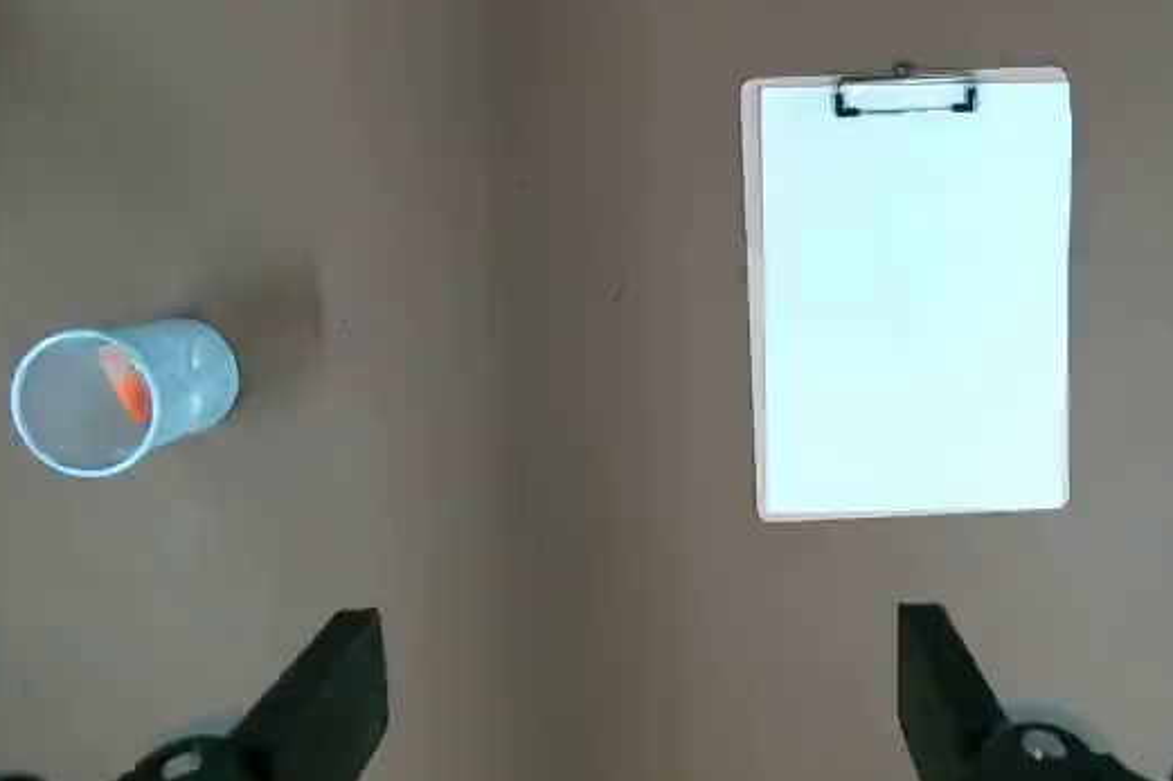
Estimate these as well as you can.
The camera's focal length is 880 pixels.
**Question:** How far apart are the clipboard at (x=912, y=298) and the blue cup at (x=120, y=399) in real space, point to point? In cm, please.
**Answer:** roughly 53.9 cm

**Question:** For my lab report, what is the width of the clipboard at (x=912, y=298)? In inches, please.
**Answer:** roughly 8.7 in

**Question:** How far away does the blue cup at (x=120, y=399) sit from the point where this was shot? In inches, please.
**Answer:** roughly 22.7 in

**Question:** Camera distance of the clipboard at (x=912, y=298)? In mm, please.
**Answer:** roughly 604 mm

